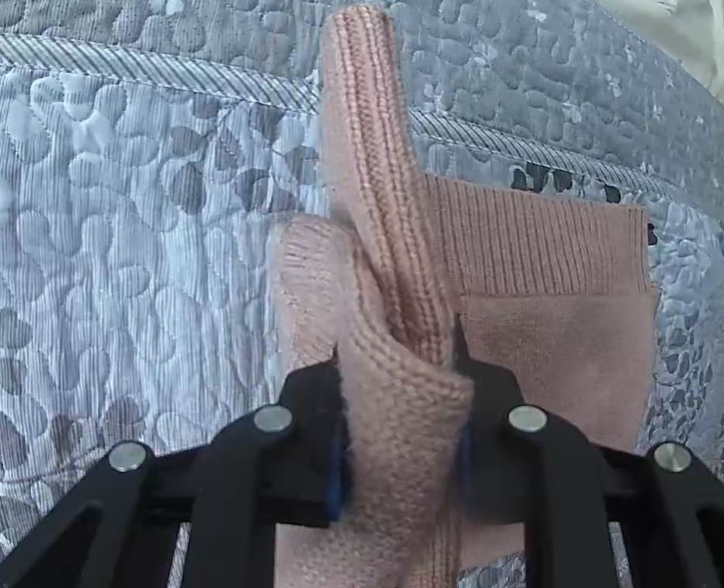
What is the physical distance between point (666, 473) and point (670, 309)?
44.5cm

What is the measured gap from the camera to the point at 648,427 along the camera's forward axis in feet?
1.420

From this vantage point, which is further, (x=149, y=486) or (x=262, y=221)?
(x=262, y=221)

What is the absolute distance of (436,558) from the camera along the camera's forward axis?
3.84 inches

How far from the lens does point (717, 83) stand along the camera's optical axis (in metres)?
0.479

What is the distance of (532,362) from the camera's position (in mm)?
324

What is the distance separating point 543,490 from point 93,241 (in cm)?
20.6

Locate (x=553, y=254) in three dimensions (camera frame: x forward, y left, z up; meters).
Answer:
(0.330, -0.139, 0.026)

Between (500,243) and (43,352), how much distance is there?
275 mm

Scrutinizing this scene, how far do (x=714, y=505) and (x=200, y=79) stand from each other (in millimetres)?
256

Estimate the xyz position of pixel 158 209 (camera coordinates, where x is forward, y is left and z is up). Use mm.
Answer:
(215, 99, 37)

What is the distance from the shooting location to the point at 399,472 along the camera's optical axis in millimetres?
91

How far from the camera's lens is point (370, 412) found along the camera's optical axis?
9.2cm

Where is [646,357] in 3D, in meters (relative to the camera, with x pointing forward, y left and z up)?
(0.388, -0.259, -0.068)

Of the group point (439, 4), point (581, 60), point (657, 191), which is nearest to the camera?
point (439, 4)

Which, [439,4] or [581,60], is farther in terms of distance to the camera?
[581,60]

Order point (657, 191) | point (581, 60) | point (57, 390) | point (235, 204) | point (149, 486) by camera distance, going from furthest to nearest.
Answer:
point (657, 191) → point (581, 60) → point (235, 204) → point (57, 390) → point (149, 486)

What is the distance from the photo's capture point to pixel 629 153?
37.0 centimetres

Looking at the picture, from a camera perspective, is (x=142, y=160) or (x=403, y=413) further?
(x=142, y=160)

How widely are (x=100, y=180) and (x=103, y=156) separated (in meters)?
0.011

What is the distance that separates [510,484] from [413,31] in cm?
27.8

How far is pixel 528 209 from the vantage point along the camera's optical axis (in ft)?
1.051

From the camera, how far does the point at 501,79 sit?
0.996ft
